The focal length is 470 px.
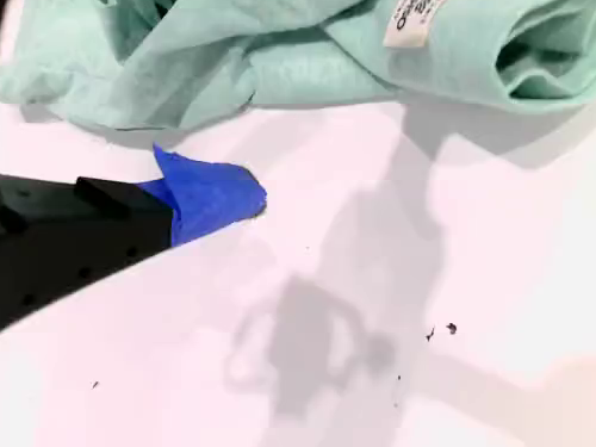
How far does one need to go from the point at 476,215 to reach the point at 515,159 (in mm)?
18

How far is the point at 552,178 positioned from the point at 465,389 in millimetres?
63

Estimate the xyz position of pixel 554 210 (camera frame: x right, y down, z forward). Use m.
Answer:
(0.066, -0.003, 0.123)

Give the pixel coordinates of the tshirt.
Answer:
[348,39]

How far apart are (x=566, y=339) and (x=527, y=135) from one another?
54 millimetres

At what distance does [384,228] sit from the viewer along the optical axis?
15.2 cm

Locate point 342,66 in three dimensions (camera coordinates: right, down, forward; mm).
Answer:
(14, -51, 152)

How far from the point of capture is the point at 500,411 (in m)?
0.129

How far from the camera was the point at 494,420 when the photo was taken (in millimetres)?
129

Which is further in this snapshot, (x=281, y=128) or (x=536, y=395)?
(x=281, y=128)

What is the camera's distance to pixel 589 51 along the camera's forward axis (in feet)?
0.384

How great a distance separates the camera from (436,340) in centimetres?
14.0

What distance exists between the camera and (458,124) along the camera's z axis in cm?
13.8

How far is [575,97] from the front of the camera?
0.376ft

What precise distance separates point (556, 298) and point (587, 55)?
6.1 centimetres

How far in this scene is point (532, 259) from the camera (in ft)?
0.413
